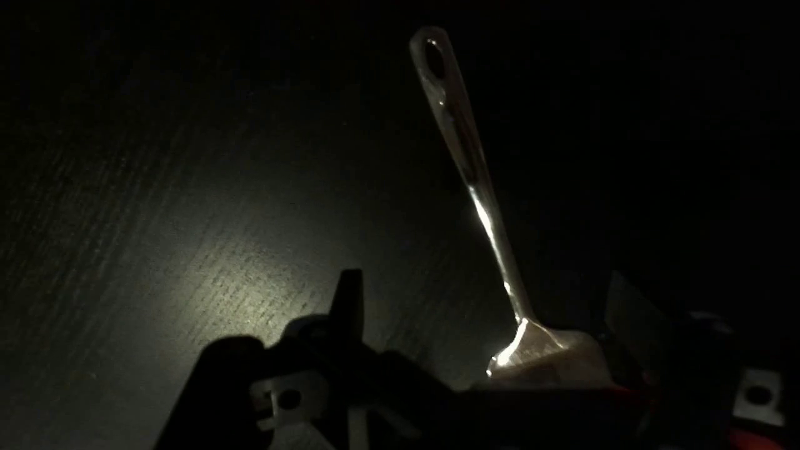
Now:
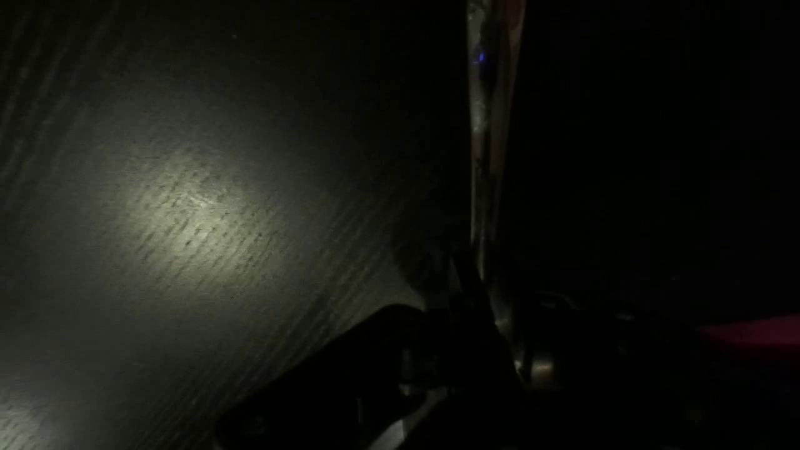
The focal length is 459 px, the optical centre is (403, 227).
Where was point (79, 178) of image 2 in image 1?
[213, 255]
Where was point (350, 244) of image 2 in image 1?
[449, 293]
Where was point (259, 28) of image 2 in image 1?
[364, 114]
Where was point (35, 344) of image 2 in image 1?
[166, 414]
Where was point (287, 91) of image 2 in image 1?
[388, 162]
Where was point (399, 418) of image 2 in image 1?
on the gripper
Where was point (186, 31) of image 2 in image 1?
[305, 123]
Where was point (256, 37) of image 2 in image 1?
[361, 121]
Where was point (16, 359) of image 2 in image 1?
[148, 430]
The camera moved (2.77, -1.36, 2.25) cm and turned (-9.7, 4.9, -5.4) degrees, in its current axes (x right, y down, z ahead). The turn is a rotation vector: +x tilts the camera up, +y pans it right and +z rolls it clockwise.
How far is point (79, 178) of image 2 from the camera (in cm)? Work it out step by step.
Match in image 1: (213, 255)
Lens distortion: small
With the camera's turn undone = (213, 255) rotated by (9.7, -4.9, 5.4) degrees = (165, 156)
Shift in x = 165 - 79 = 86 px
Pixels from centre = 165 - 403 = -238 px
Depth = (focal length · move right - pixels from centre · move ahead) / shift = (459 · 2.77 - (-238) · 2.25) / 86 = (1271.43 - (-535.5)) / 86 = 1806.93 / 86 = 21.0 cm
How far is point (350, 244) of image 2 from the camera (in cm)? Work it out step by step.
Match in image 1: (449, 293)
Lens distortion: small
With the camera's turn undone = (449, 293) rotated by (9.7, -4.9, 5.4) degrees = (407, 217)
Shift in x = 407 - 350 = 57 px
Pixels from centre = 407 - 403 = 4 px
Depth = (focal length · move right - pixels from centre · move ahead) / shift = (459 · 2.77 - 4 · 2.25) / 57 = (1271.43 - 9) / 57 = 1262.43 / 57 = 22.1 cm
